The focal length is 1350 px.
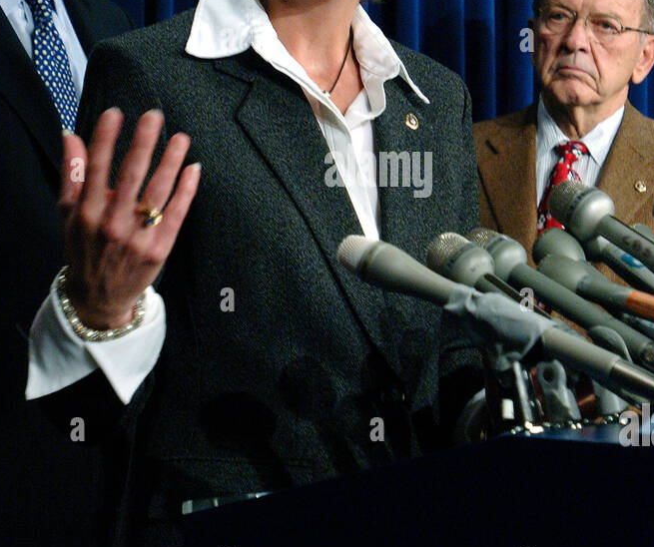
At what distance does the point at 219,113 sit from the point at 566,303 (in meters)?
0.50

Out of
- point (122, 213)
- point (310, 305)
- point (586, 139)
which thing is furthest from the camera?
point (586, 139)

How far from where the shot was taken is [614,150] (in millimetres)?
2482

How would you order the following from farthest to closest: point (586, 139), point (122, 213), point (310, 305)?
point (586, 139), point (310, 305), point (122, 213)

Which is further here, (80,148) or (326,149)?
(326,149)

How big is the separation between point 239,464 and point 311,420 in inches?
3.1

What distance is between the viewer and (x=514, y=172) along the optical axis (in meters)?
2.48

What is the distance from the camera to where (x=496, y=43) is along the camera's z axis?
272cm

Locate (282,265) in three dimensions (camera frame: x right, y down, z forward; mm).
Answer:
(-44, -9, 1340)

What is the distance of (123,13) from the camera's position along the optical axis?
7.74 ft

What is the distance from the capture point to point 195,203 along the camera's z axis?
1.36 meters

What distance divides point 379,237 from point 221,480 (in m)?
0.32

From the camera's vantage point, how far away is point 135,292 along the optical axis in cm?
115

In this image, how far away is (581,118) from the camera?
8.20 ft

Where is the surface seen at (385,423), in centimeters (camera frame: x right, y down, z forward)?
(6, 14, 130)

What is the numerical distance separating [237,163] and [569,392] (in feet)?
1.63

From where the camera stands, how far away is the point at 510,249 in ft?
3.72

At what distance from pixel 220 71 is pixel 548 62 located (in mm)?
1203

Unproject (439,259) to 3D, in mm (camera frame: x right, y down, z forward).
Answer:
(91, -12, 1085)

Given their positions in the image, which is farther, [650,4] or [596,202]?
[650,4]

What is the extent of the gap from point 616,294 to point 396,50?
68cm

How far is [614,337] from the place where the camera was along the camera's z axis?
104cm

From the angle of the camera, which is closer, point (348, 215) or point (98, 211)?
point (98, 211)
